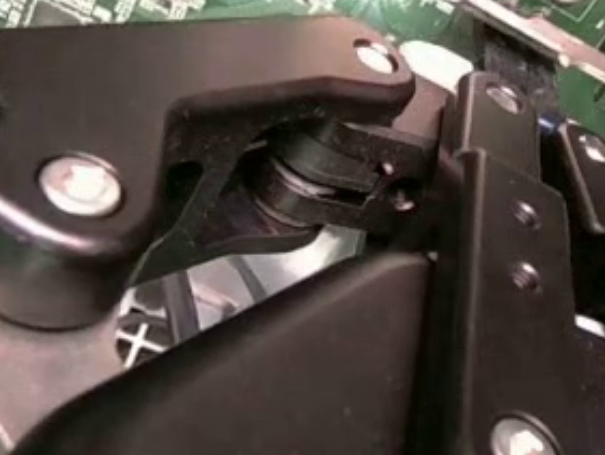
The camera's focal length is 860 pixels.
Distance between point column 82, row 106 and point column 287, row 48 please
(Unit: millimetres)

Close to 34 millimetres.

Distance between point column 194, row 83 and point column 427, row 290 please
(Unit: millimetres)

Close to 34 millimetres.

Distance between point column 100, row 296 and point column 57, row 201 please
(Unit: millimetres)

Close to 9 millimetres.

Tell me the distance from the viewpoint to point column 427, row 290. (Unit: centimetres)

Around 8.9 centimetres.

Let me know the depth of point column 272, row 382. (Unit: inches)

It's about 2.8 inches away.

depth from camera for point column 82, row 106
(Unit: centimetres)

Maybe 8.4 centimetres.

